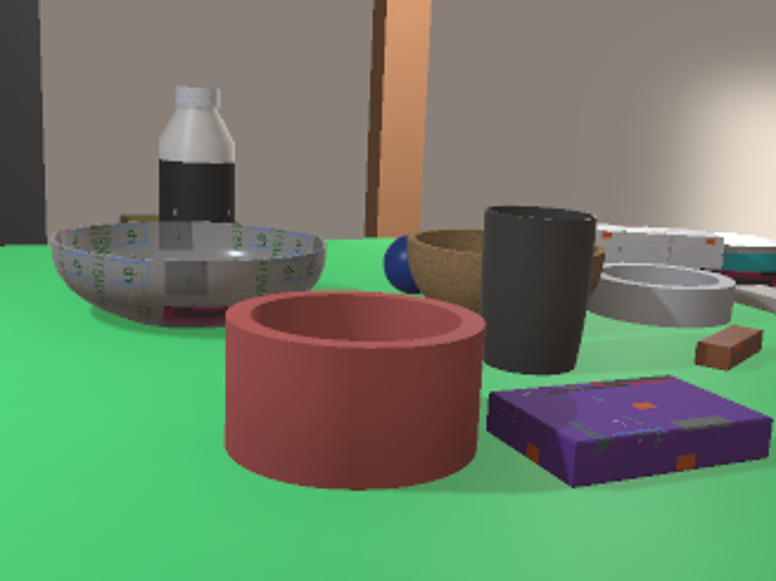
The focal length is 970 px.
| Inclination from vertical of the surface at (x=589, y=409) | 90° |
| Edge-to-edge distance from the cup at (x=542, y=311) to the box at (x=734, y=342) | 6 centimetres |
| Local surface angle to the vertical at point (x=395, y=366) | 0° |
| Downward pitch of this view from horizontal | 11° |
